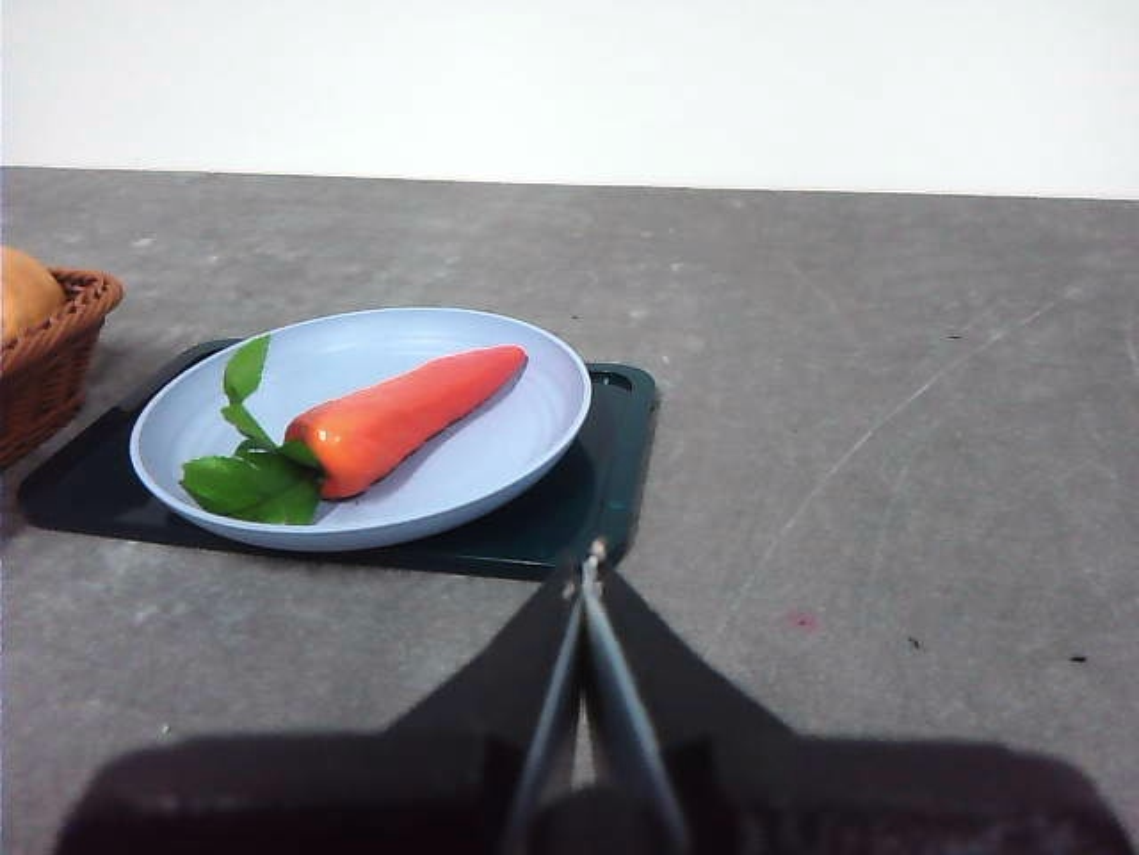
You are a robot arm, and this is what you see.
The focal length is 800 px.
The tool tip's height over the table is 124 millimeters.
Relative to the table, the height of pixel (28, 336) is 63 millimeters.
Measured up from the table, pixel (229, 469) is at 46 millimeters.
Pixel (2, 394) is 43 millimeters above the table.
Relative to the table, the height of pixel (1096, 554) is 0 millimeters.
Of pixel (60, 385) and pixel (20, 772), pixel (20, 772) is lower.
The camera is 215 millimeters above the table.
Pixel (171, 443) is 23 millimeters above the table.
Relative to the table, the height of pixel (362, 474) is 28 millimeters.
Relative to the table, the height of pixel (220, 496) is 38 millimeters.
